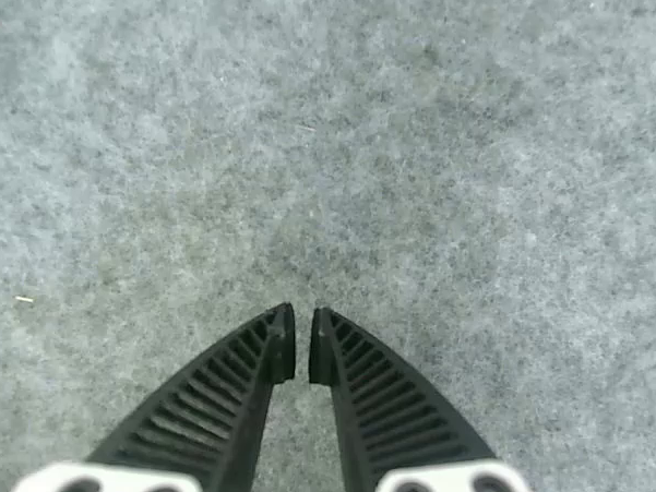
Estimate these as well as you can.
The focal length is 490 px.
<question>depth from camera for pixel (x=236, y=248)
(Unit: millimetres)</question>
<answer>135 millimetres</answer>
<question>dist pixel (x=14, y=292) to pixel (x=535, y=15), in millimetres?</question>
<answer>165 millimetres</answer>
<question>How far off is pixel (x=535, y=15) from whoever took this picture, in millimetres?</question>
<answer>145 millimetres</answer>
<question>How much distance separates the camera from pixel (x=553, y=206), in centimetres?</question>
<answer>14.2 centimetres</answer>
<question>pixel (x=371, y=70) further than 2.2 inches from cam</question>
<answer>yes</answer>
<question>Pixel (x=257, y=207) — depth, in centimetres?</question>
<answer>13.6 centimetres</answer>
